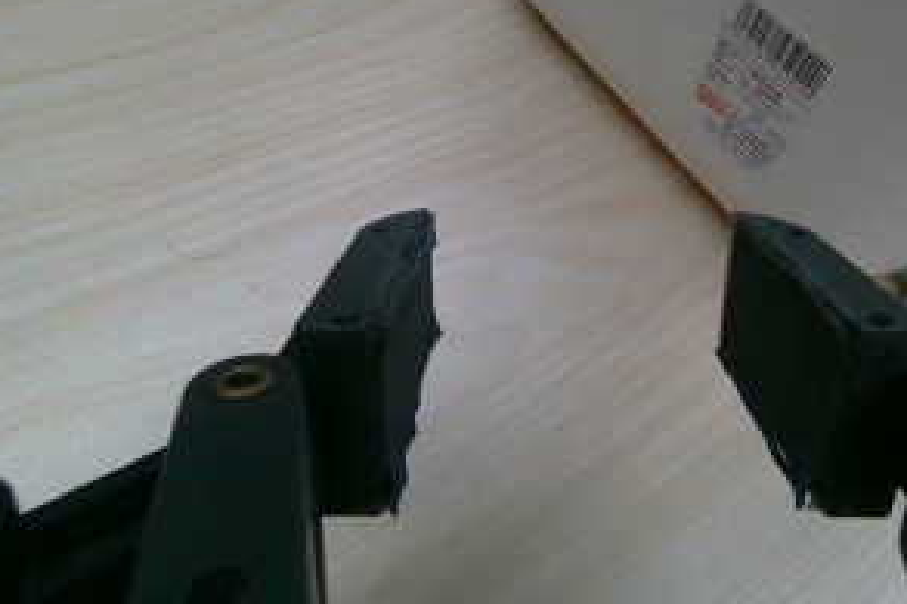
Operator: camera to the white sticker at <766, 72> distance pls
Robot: 14.5 cm
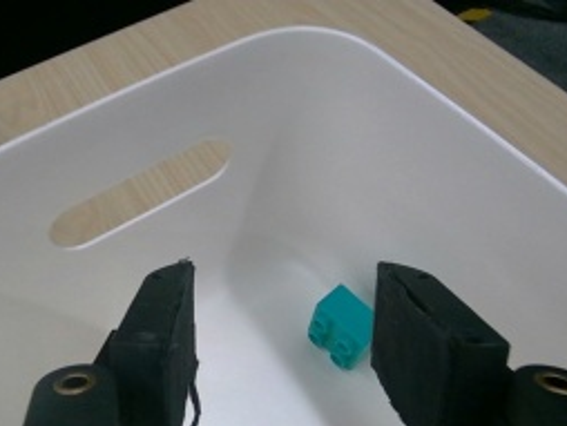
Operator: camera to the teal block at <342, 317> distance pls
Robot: 24.1 cm
